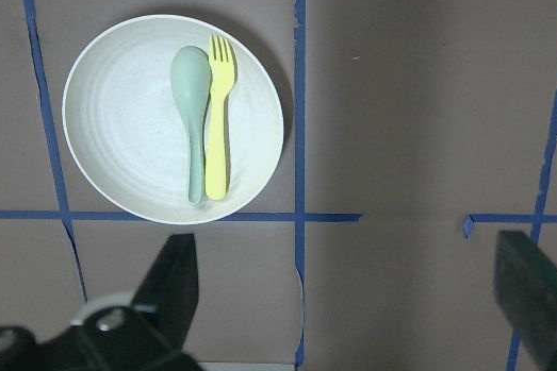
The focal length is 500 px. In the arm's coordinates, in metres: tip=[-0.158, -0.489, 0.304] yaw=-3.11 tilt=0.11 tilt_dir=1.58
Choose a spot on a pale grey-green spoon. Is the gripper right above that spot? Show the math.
Pale grey-green spoon: at (191, 114)
Spot straight below the gripper: (329, 61)
Gap right in the picture ≈ -0.124 m
Gap up in the picture ≈ -0.042 m
Picture right, in the arm's axes = (cos(yaw), sin(yaw)) = (cos(-3.11), sin(-3.11)) = (-1.000, -0.032)
Picture up, in the arm's axes = (-sin(yaw), cos(yaw)) = (0.032, -1.000)
Move = gap right × picture right + gap up × picture up = -0.124 × (-1.000, -0.032) + (-0.042) × (0.032, -1.000) = (0.123, 0.046) m
New position = tip + move = (-0.158, -0.489) + (0.123, 0.046) = (-0.035, -0.443) m
Length of the move = √(0.123² + 0.046²) = 0.131 m
Lined up (within 0.02 m)? 0.131 ≥ 0.02, so no
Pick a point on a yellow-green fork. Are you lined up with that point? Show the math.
Yellow-green fork: at (216, 125)
Spot straight below the gripper: (329, 61)
Gap right in the picture ≈ -0.103 m
Gap up in the picture ≈ -0.056 m
Picture right, in the arm's axes = (cos(yaw), sin(yaw)) = (cos(-3.11), sin(-3.11)) = (-1.000, -0.032)
Picture up, in the arm's axes = (-sin(yaw), cos(yaw)) = (0.032, -1.000)
Move = gap right × picture right + gap up × picture up = -0.103 × (-1.000, -0.032) + (-0.056) × (0.032, -1.000) = (0.101, 0.059) m
New position = tip + move = (-0.158, -0.489) + (0.101, 0.059) = (-0.057, -0.430) m
Length of the move = √(0.101² + 0.059²) = 0.117 m
Lined up (within 0.02 m)? 0.117 ≥ 0.02, so no
